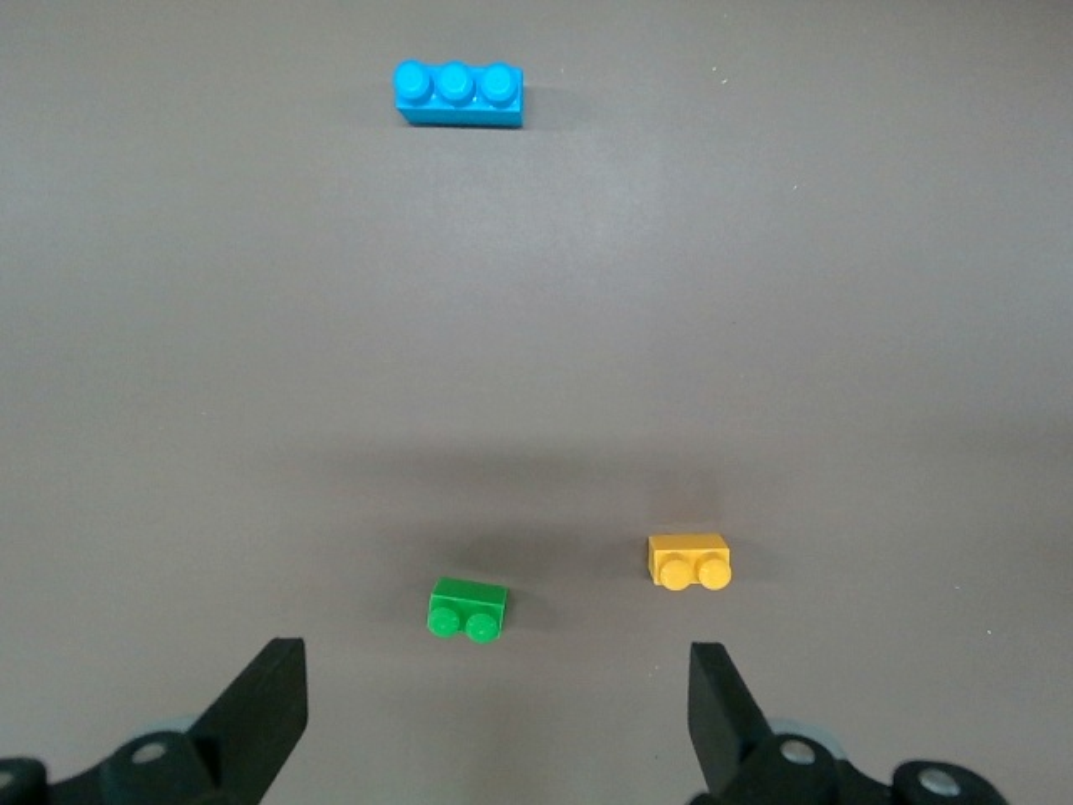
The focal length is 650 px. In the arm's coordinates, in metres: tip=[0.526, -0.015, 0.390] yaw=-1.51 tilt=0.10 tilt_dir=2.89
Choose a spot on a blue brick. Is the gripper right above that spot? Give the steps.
Blue brick: at (453, 93)
Where the gripper would land: (543, 398)
Error right in the image ≈ -0.061 m
Error up in the image ≈ 0.234 m
Image right, in the arm's axes = (cos(yaw), sin(yaw)) = (cos(-1.51), sin(-1.51)) = (0.061, -0.998)
Image up, in the arm's axes = (-sin(yaw), cos(yaw)) = (0.998, 0.061)
Move = error right * image right + error up * image up = -0.061 * (0.061, -0.998) + 0.234 * (0.998, 0.061) = (0.230, 0.075) m
Target = tip + move = (0.526, -0.015) + (0.230, 0.075) = (0.756, 0.060) m
Distance to move = sqrt(0.230^2 + 0.075^2) = 0.242 m
Lined up (within 0.02 m)? 0.242 >= 0.02, so no
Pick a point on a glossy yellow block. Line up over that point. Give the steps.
Glossy yellow block: at (683, 560)
Where the gripper would land: (543, 398)
Error right in the image ≈ 0.113 m
Error up in the image ≈ -0.129 m
Image right, in the arm's axes = (cos(yaw), sin(yaw)) = (cos(-1.51), sin(-1.51)) = (0.061, -0.998)
Image up, in the arm's axes = (-sin(yaw), cos(yaw)) = (0.998, 0.061)
Move = error right * image right + error up * image up = 0.113 * (0.061, -0.998) + (-0.129) * (0.998, 0.061) = (-0.122, -0.121) m
Target = tip + move = (0.526, -0.015) + (-0.122, -0.121) = (0.404, -0.136) m
Distance to move = sqrt((-0.122)^2 + (-0.121)^2) = 0.172 m
Lined up already (within 0.02 m)? 0.172 >= 0.02, so no
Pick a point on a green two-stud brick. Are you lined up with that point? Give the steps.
Green two-stud brick: at (471, 607)
Where the gripper would land: (543, 398)
Error right in the image ≈ -0.061 m
Error up in the image ≈ -0.170 m
Image right, in the arm's axes = (cos(yaw), sin(yaw)) = (cos(-1.51), sin(-1.51)) = (0.061, -0.998)
Image up, in the arm's axes = (-sin(yaw), cos(yaw)) = (0.998, 0.061)
Move = error right * image right + error up * image up = -0.061 * (0.061, -0.998) + (-0.170) * (0.998, 0.061) = (-0.173, 0.051) m
Target = tip + move = (0.526, -0.015) + (-0.173, 0.051) = (0.353, 0.036) m
Distance to move = sqrt((-0.173)^2 + 0.051^2) = 0.180 m
Lined up (within 0.02 m)? 0.180 >= 0.02, so no
